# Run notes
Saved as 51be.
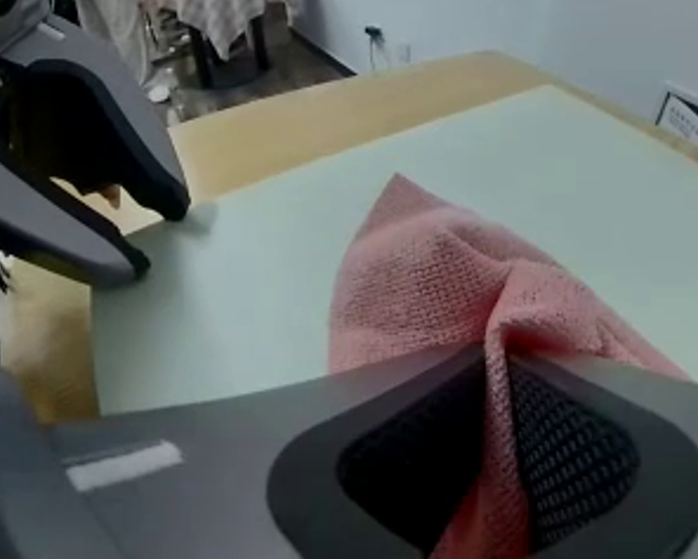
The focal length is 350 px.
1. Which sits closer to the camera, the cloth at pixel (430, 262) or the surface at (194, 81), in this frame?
The cloth at pixel (430, 262) is nearer the lens.
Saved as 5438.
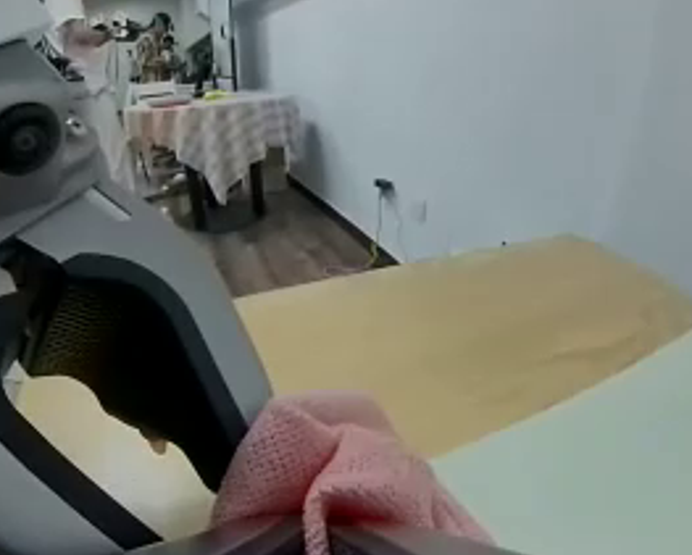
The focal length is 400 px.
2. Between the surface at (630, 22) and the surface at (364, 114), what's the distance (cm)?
130cm
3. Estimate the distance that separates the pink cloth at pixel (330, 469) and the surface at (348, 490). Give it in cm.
Approximately 1cm.
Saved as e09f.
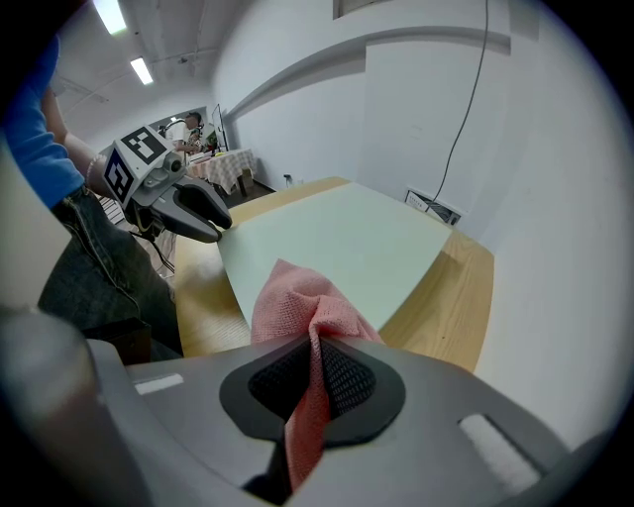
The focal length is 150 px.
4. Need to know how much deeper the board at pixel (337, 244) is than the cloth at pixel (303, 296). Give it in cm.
My estimate is 7cm.
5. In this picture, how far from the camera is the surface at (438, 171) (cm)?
Roughly 50cm.
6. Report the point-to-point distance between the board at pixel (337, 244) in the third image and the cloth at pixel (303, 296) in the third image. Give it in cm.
That's roughly 10cm.
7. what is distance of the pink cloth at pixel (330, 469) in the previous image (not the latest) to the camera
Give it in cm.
About 11cm from the camera.
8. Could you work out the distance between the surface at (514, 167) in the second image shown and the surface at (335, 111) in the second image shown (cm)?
The distance is about 129cm.
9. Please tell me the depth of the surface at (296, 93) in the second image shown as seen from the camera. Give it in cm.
It's roughly 260cm from the lens.
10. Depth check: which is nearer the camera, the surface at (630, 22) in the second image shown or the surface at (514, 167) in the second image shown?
It's the surface at (630, 22) in the second image shown.
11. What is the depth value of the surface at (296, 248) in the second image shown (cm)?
216cm, roughly.
